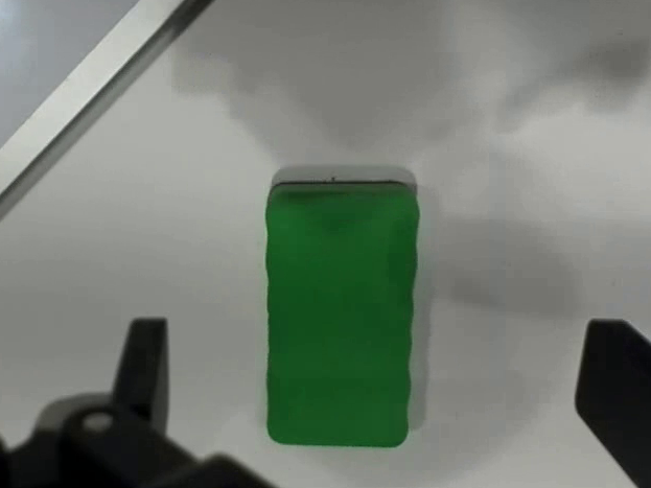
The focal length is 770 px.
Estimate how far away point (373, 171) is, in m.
0.282
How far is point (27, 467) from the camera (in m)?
0.113
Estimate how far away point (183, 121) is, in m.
0.282
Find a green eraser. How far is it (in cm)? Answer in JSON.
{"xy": [343, 315], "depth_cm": 28.6}
